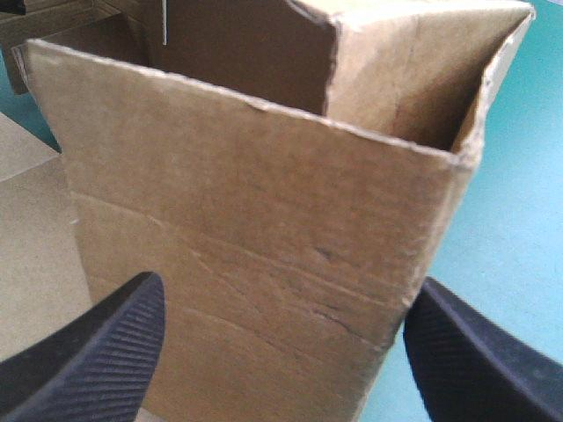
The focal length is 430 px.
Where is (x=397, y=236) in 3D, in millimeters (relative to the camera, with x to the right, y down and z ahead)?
(25, 10, 95)

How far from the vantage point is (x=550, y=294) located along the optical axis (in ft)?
0.89

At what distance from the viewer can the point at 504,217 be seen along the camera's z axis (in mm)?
310

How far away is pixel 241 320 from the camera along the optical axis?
0.452 feet

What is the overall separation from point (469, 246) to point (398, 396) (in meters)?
0.11

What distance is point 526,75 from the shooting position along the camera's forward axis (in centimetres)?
42.0

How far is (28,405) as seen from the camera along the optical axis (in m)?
0.06

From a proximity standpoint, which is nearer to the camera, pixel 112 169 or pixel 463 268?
pixel 112 169

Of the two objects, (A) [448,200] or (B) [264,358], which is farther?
(B) [264,358]

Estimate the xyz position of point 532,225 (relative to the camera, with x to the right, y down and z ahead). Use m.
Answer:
(0.175, 0.024, 0.305)

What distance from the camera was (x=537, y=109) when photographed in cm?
38.6

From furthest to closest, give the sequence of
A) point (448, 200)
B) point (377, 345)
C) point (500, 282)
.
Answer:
point (500, 282)
point (377, 345)
point (448, 200)

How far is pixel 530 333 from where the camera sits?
9.99 inches

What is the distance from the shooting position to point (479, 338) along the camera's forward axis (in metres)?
0.09

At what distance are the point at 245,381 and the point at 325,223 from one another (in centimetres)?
8.7

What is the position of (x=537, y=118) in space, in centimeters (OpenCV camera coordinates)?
(22.2, -6.2, 37.8)

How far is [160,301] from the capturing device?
0.12m

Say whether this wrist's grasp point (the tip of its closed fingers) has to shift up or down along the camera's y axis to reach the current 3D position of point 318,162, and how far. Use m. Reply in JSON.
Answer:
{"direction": "up", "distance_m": 0.038}

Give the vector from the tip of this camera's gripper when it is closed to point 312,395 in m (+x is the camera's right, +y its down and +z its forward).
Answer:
(0.009, 0.036, 0.023)

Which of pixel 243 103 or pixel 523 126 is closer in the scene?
pixel 243 103

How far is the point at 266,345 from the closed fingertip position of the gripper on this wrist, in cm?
2.6

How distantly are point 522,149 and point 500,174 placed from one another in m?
0.04

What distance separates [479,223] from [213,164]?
0.838 ft

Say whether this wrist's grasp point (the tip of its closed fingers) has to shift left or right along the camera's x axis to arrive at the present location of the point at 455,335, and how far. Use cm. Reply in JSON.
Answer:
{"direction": "right", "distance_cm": 3.5}

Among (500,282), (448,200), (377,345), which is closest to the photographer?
(448,200)

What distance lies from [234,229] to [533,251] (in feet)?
0.83

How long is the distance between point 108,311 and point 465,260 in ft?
0.82
